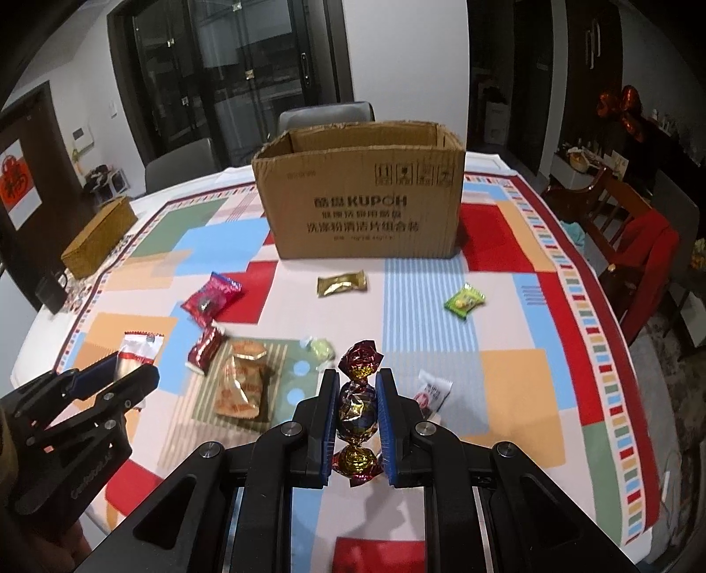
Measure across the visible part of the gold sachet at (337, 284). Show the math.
Real span ≈ 6.2 cm
Edge pixels: (316, 288), (367, 280)
Apparent span = √((367 − 316)² + (288 − 280)²) = 52 px
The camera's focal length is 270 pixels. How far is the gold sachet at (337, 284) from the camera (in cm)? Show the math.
Distance from the camera = focal length × real span / apparent span = 270 × 6.2 / 52 = 32.2 cm
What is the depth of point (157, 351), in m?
0.152
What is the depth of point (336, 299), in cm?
31.9
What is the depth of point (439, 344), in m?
0.266
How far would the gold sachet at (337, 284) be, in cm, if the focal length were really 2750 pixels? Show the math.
Distance from the camera = focal length × real span / apparent span = 2750 × 6.2 / 52 = 327.9 cm
